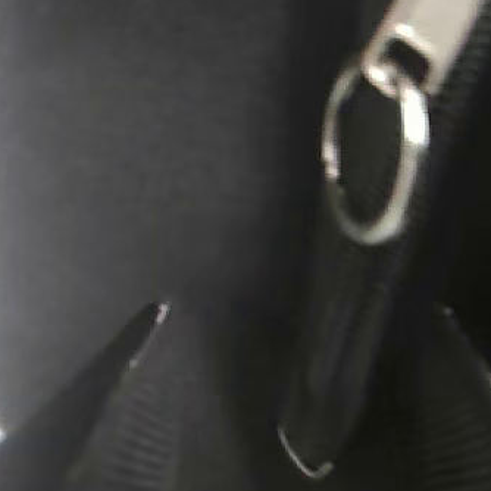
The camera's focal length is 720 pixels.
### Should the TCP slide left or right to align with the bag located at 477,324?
Right

